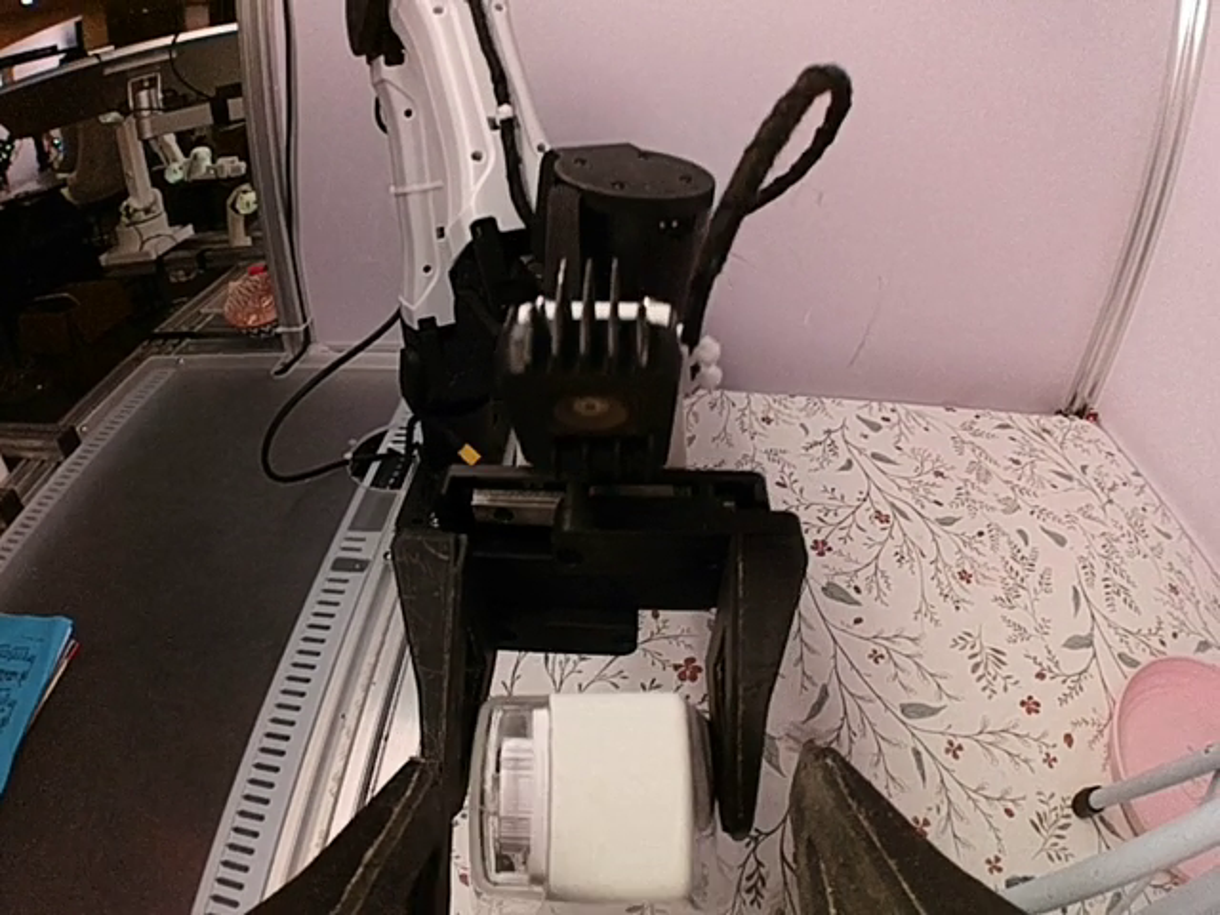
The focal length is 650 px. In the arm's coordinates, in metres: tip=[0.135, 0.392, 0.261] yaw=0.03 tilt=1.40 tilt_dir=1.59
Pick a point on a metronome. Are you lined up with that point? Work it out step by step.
Metronome: pixel (610, 803)
Where the gripper would land, going straight down: (619, 811)
Gap right in the image ≈ -0.001 m
Gap up in the image ≈ 0.002 m
Image right, in the arm's axes = (cos(yaw), sin(yaw)) = (cos(0.03), sin(0.03)) = (1.000, 0.030)
Image up, in the arm's axes = (-sin(yaw), cos(yaw)) = (-0.030, 1.000)
Move = gap right × image right + gap up × image up = -0.001 × (1.000, 0.030) + 0.002 × (-0.030, 1.000) = (-0.001, 0.002) m
Target = tip + move = (0.135, 0.392) + (-0.001, 0.002) = (0.134, 0.394) m
Distance to move = √((-0.001)² + 0.002²) = 0.002 m
Lined up (within 0.02 m)? 0.002 < 0.02, so yes
